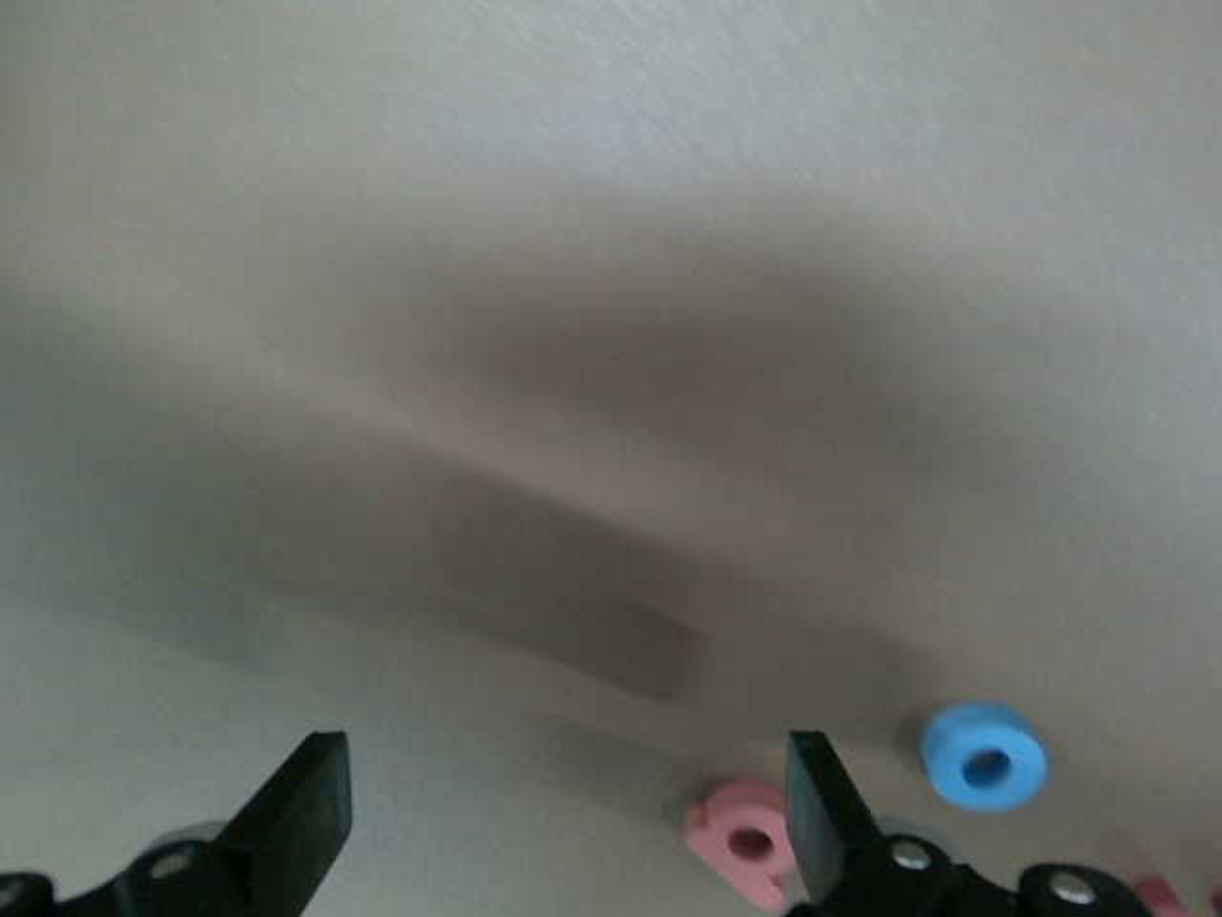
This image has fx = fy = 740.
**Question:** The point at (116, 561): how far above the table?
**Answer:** approx. 0.0 centimeters

